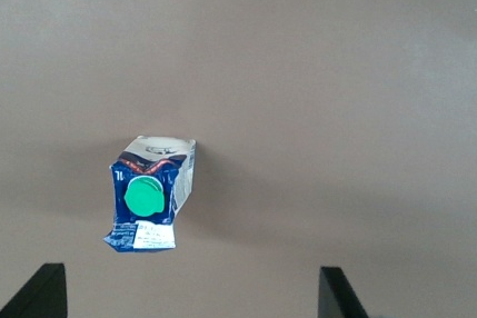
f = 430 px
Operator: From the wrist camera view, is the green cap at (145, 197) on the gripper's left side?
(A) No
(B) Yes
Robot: B
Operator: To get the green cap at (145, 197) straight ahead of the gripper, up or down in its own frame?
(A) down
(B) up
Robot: A
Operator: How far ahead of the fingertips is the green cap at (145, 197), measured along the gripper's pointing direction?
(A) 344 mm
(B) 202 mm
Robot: B
